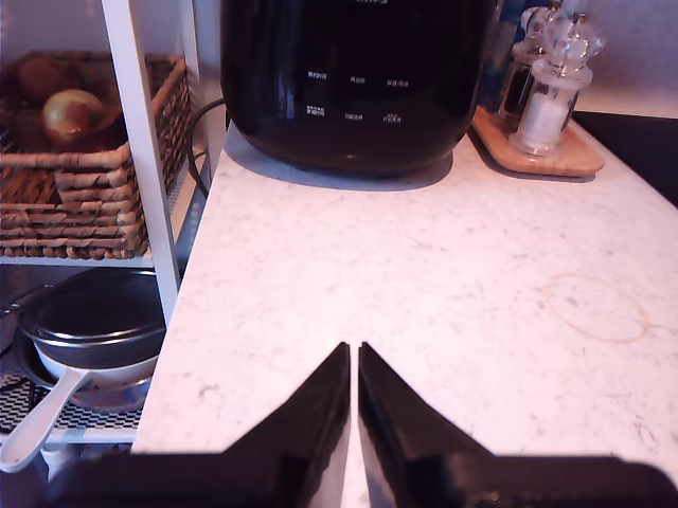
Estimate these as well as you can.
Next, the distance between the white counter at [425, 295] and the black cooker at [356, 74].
17.5cm.
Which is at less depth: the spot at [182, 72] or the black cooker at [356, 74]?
The black cooker at [356, 74].
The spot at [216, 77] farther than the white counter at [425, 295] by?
30.3cm.
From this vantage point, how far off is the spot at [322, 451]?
8.3cm.
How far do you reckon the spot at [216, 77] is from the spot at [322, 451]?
63.4cm.
